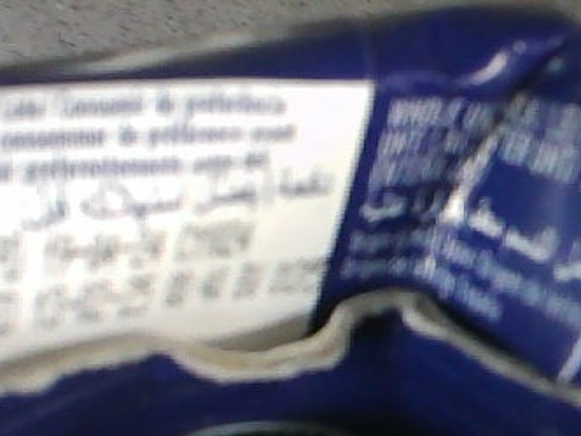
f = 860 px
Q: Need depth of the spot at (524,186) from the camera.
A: 7.1 cm
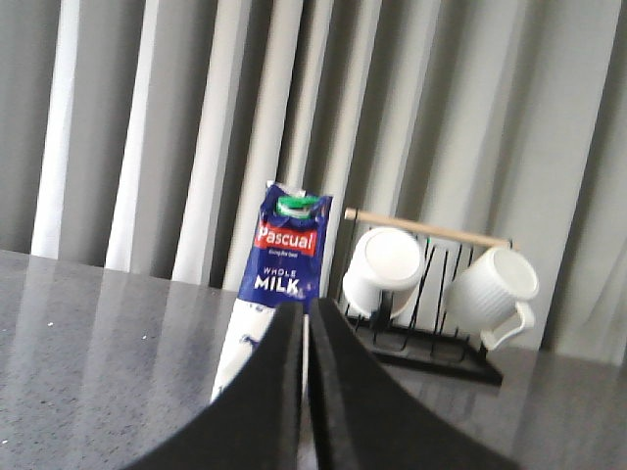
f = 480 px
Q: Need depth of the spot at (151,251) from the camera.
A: 79.3 cm
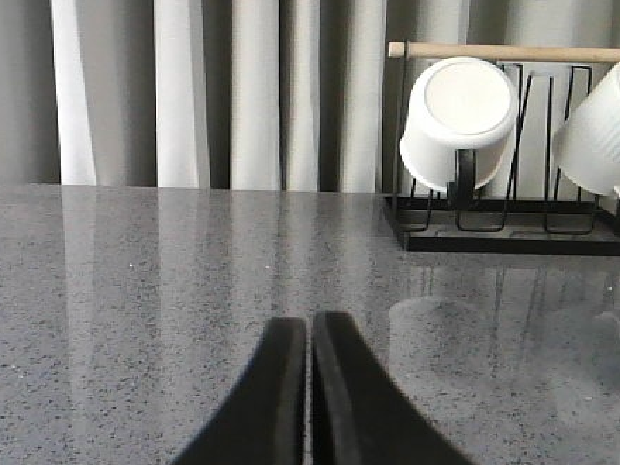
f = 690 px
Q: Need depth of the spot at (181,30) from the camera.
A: 73.6 cm
